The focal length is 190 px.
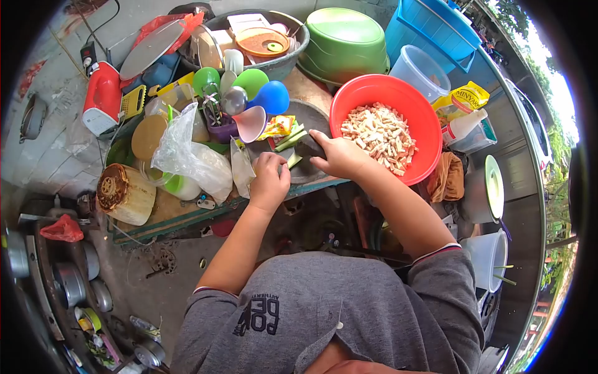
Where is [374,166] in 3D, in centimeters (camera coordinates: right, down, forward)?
(13.8, -4.1, 29.7)

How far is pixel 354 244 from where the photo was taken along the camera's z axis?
1.186 meters

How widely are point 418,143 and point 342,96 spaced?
281mm

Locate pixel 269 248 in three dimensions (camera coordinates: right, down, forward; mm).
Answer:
(-156, 403, 1301)

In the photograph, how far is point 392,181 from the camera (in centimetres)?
27.9

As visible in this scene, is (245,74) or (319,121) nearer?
(245,74)

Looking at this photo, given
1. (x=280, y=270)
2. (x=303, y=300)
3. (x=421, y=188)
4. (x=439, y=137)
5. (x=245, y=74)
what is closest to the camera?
(x=303, y=300)

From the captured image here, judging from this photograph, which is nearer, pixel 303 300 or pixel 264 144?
pixel 303 300

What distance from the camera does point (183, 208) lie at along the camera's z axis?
1.467 feet

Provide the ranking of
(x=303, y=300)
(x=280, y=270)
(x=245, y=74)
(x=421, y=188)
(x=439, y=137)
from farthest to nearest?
(x=421, y=188) > (x=439, y=137) > (x=245, y=74) > (x=280, y=270) > (x=303, y=300)

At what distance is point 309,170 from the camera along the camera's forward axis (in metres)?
0.453

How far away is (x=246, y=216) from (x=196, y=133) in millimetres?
250

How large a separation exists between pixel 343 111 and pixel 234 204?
1.310 ft

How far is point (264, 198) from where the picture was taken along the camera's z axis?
34.3 cm

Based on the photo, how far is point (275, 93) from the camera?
0.315 meters

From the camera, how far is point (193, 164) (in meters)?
0.309

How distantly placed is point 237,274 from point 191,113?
0.287 m

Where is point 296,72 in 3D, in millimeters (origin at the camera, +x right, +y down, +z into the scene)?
(16, -410, 576)

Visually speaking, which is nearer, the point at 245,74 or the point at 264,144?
the point at 245,74

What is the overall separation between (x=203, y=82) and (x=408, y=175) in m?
0.586

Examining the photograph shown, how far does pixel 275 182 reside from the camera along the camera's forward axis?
351mm

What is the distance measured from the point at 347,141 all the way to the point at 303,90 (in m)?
0.342

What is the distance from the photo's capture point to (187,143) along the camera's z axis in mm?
298
